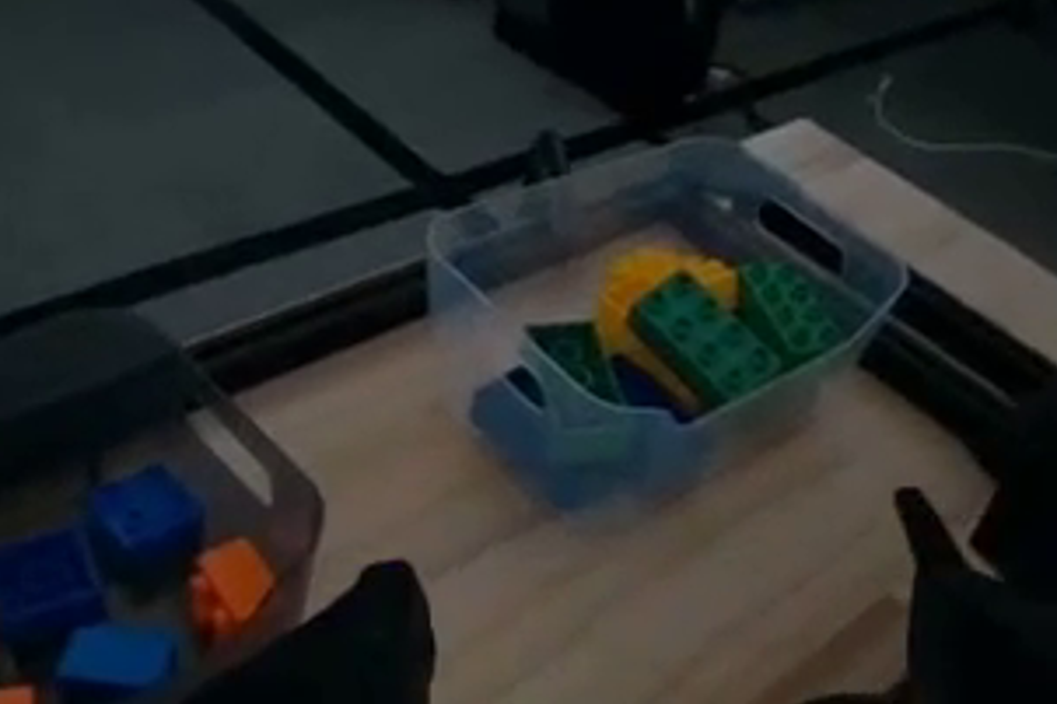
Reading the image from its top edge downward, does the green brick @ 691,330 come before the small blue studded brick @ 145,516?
yes

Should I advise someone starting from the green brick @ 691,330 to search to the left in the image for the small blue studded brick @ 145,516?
yes

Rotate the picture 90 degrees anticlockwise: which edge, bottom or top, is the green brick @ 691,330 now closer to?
top

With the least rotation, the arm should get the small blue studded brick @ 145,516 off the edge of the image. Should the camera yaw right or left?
right

